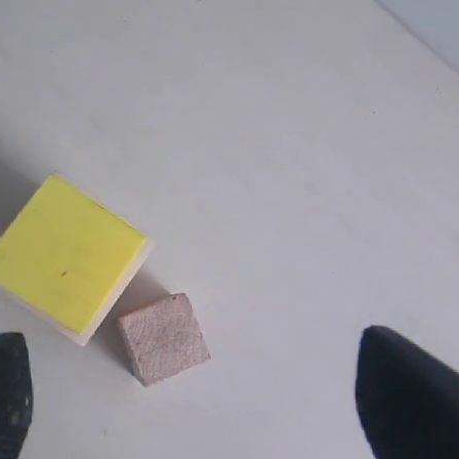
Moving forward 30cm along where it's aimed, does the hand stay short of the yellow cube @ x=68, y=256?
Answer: no
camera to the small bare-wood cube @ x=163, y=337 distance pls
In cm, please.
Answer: 34.5cm
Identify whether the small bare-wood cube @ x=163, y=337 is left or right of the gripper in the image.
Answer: left
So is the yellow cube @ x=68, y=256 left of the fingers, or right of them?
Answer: left
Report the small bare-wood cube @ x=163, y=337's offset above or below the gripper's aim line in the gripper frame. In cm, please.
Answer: down 11.8cm
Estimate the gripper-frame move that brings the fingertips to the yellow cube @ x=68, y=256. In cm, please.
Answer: left 6.0cm; down 2.9cm; forward 13.2cm
